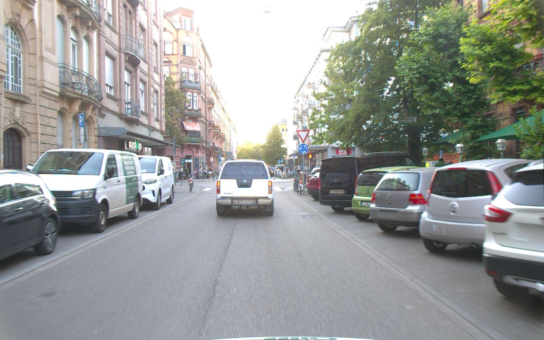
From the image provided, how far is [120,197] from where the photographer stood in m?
11.9

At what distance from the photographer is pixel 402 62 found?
66.1ft

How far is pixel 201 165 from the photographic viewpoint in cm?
6437

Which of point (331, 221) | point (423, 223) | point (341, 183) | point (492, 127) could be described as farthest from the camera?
point (492, 127)

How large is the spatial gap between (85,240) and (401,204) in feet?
22.2

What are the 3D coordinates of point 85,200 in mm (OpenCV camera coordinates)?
(-4212, 698, 10083)

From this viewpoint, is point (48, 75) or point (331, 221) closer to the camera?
point (331, 221)

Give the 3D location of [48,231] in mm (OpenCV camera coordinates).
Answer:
(-3935, 1046, 7890)

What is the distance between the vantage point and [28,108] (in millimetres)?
15441

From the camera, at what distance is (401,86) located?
2448 centimetres

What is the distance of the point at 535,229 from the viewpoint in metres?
4.58

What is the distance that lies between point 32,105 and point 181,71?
4524 cm

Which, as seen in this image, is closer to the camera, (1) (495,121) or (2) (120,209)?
(2) (120,209)

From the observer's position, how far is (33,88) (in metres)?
15.7

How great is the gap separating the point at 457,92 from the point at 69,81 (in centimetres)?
1632

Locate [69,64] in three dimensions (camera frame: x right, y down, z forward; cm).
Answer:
(-844, -401, 1867)

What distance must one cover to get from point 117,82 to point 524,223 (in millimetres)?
23992

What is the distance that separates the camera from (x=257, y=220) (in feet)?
45.3

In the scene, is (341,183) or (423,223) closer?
(423,223)

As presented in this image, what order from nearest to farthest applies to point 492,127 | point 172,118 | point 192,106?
point 492,127
point 172,118
point 192,106

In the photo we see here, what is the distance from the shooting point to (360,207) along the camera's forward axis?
42.8 ft

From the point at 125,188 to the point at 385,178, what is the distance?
6822 mm

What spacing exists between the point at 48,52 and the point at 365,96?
1536 centimetres
